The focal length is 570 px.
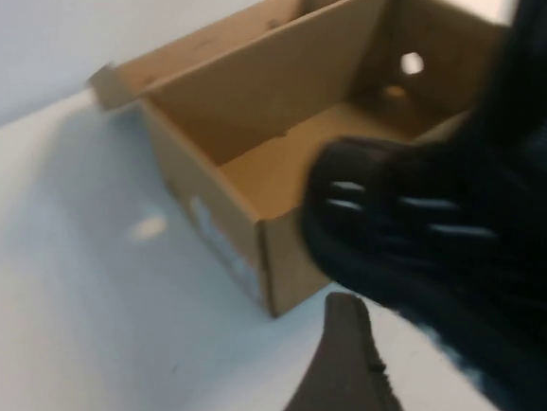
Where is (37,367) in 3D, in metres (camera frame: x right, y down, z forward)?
(-0.204, 0.140, 0.496)

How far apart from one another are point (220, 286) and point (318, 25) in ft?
0.974

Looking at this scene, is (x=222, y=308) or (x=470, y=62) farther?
(x=470, y=62)

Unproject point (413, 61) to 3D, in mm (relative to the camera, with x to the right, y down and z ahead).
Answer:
(164, -170, 685)

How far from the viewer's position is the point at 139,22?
2.542ft

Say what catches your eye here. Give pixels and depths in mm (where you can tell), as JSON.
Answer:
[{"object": "shoe", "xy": [446, 237]}, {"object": "box", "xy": [285, 85], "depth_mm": 638}]

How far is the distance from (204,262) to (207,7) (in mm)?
429

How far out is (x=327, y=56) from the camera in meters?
0.652

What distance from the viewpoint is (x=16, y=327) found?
20.80 inches

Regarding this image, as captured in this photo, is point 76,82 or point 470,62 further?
point 76,82

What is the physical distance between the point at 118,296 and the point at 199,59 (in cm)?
34.6

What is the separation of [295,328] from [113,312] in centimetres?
17.0

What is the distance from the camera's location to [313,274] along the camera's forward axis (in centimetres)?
49.2

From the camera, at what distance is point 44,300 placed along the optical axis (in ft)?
1.790

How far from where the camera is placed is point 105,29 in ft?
2.472

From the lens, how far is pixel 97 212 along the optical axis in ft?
2.029

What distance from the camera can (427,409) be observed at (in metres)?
0.435

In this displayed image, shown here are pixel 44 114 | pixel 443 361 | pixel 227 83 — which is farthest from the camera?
pixel 44 114
